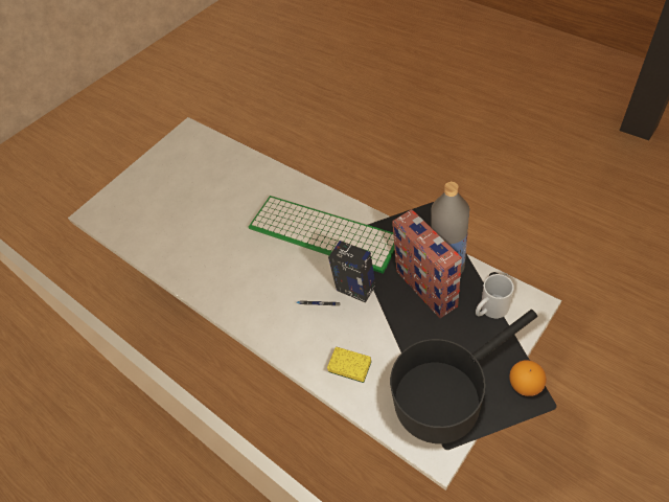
Operator: Does the bottle @ (452, 220) fall at a range of less than 0.6 m from the camera?
Robot: no
Operator: Does the box @ (427, 263) fall at a range of less than 0.61 m from the camera?
Robot: no
Operator: Does the spot at (370, 266) fall at a range of less than 1 m from the camera?
Robot: no
Operator: Does the mug @ (499, 290) fall at a range of less than 0.6 m from the camera?
Robot: no
